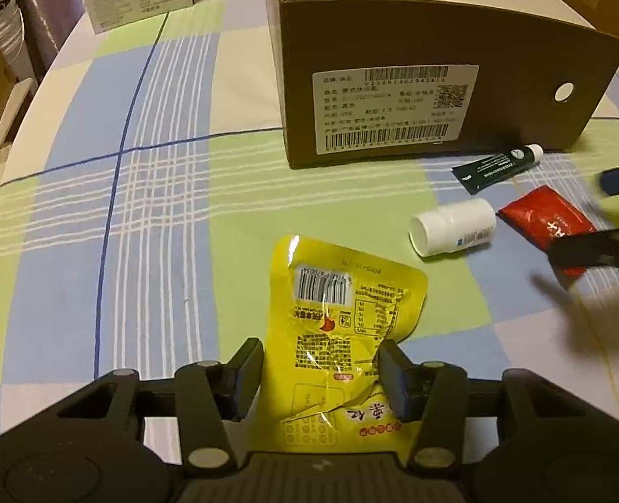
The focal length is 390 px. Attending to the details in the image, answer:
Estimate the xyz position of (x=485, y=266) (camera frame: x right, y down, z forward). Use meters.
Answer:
(0.103, 0.008, 0.209)

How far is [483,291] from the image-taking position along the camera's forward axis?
0.657 feet

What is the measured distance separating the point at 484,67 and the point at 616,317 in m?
0.178

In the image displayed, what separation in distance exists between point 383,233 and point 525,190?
4.60 inches

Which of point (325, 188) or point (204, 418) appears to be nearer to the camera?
point (204, 418)

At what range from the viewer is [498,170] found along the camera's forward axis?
0.239 m

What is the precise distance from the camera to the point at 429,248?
0.198 meters

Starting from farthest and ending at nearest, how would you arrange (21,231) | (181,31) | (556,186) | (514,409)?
(181,31) → (556,186) → (21,231) → (514,409)

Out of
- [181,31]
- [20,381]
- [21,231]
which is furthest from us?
[181,31]

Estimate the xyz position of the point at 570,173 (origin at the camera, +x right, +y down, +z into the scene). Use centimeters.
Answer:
(20.8, -6.3, 25.3)

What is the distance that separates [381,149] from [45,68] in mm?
1633

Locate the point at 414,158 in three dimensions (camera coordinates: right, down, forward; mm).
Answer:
(72, -64, 254)

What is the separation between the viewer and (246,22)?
0.357 metres

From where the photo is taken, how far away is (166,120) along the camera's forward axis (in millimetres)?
275

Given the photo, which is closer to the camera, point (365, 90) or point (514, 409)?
point (514, 409)

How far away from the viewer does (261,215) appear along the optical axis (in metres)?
0.229

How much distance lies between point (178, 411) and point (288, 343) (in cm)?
7.6

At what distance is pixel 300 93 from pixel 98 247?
0.153m

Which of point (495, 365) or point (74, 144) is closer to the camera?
point (495, 365)

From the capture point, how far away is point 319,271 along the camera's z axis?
15.8 centimetres

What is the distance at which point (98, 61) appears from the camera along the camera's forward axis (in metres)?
0.329

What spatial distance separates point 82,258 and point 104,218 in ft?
0.103

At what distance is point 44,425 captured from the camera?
0.191 feet
